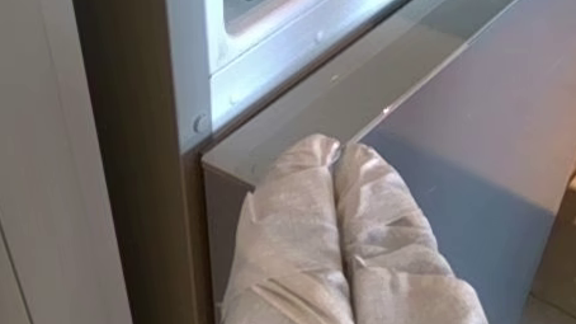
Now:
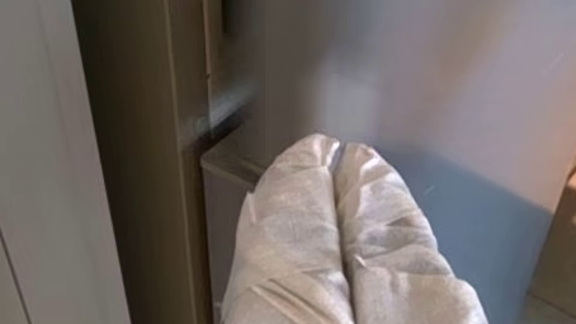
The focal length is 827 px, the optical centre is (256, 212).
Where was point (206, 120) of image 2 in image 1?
[208, 119]
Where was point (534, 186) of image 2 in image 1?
[536, 187]
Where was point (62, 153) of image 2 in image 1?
[65, 154]
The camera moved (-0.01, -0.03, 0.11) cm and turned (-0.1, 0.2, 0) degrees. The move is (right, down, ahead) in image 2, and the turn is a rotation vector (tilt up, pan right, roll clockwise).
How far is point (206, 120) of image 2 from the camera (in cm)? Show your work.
Same point in image 1: (208, 119)
Lens distortion: small
Corrected for the turn = (208, 119) rotated by (0.1, -0.2, 0) degrees = (205, 118)
Parallax in y = 118 - 120 = -2 px, too small to triangulate
Depth by eye ≈ 43.8 cm
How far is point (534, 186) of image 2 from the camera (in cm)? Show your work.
Same point in image 1: (536, 187)
Lens distortion: small
Corrected for the turn = (536, 187) rotated by (0.1, -0.2, 0) degrees = (533, 186)
Parallax in x = 533 - 534 = -1 px, too small to triangulate
Depth by eye ≈ 89.0 cm
